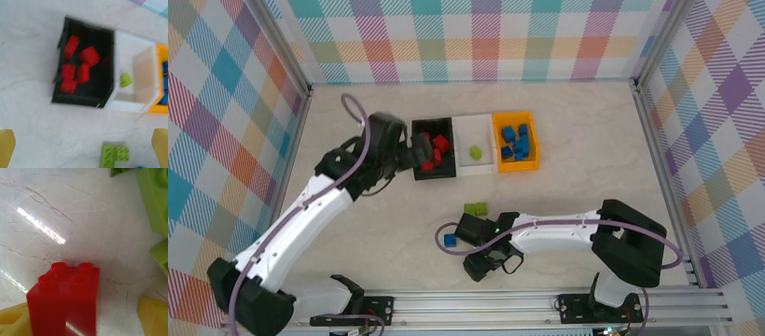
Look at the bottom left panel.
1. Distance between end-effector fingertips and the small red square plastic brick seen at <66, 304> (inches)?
The small red square plastic brick seen at <66, 304> is 1.5 inches away.
